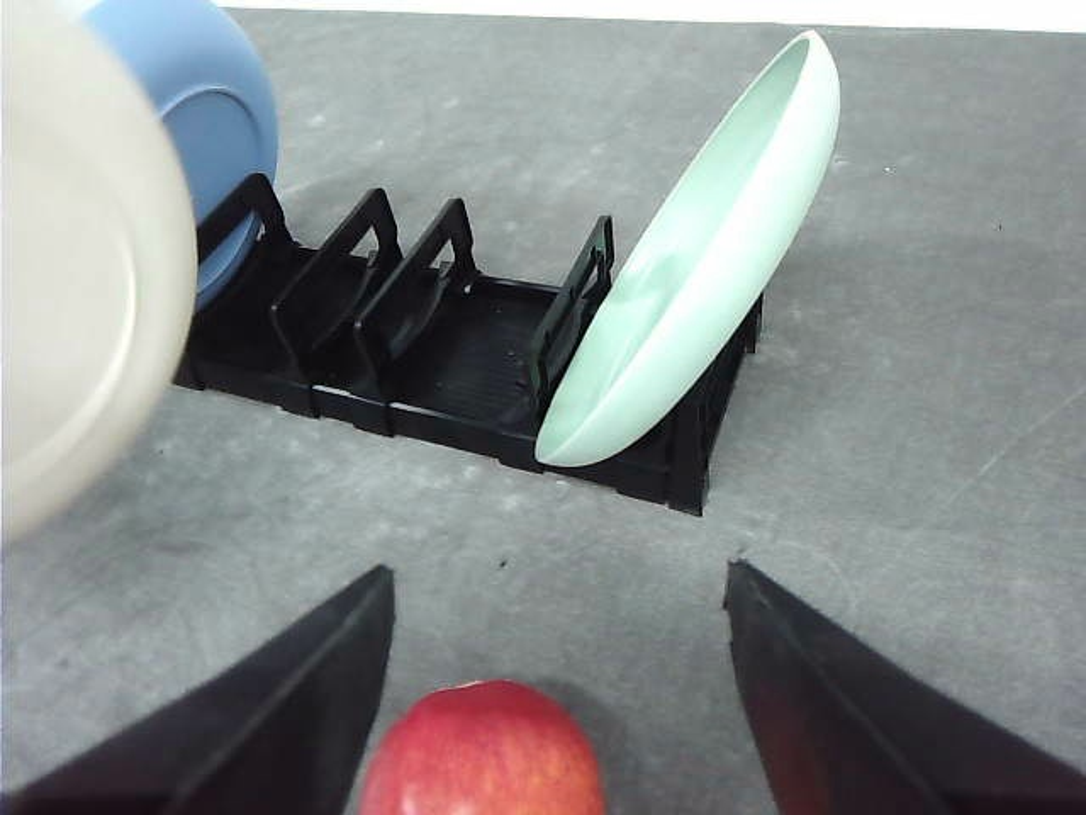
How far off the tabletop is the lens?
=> 30.5cm
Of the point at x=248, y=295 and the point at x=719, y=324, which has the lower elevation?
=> The point at x=248, y=295
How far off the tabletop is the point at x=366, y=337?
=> 6.9cm
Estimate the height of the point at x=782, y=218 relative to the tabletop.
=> 15.1cm
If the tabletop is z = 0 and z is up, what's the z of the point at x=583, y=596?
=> 0.0cm
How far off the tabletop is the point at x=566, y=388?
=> 3.1cm
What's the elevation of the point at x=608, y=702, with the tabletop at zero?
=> 0.0cm
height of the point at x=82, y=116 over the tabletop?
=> 20.3cm
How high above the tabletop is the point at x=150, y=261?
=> 15.6cm
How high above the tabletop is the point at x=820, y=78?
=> 17.3cm
